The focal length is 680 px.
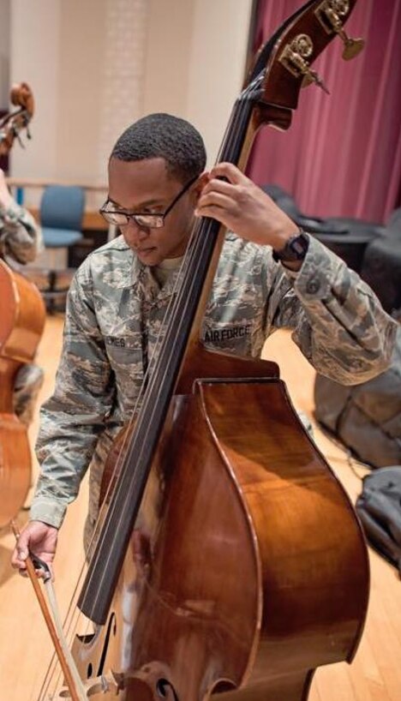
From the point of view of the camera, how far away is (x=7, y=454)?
185cm

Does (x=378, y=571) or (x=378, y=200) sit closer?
(x=378, y=571)

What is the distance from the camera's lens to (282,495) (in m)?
0.77

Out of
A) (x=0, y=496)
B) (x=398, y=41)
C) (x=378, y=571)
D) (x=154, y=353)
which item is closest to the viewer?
(x=154, y=353)

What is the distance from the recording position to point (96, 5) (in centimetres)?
479

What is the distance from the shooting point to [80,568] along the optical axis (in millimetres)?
2131

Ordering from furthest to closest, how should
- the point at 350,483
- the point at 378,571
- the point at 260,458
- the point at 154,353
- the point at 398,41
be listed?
the point at 398,41 → the point at 350,483 → the point at 378,571 → the point at 154,353 → the point at 260,458

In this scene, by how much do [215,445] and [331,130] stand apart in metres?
4.31

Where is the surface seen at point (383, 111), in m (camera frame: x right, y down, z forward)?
(1.19, -1.56, 4.43)

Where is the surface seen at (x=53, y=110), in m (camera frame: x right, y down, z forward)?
(-1.09, -1.78, 5.05)

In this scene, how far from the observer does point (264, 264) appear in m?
1.04

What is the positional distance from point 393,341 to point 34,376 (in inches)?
70.5

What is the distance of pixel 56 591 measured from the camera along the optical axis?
201 centimetres

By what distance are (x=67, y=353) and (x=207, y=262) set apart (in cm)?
39

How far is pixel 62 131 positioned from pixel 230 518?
4829 mm

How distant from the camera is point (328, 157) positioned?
4761 mm

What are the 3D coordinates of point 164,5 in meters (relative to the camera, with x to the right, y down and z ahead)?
(-0.26, -2.42, 4.77)

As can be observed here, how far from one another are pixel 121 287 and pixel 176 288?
170mm

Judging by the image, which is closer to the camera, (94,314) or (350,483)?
(94,314)

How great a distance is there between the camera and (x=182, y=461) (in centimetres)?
85

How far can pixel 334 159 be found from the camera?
4.75 m

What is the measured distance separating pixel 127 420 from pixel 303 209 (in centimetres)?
412
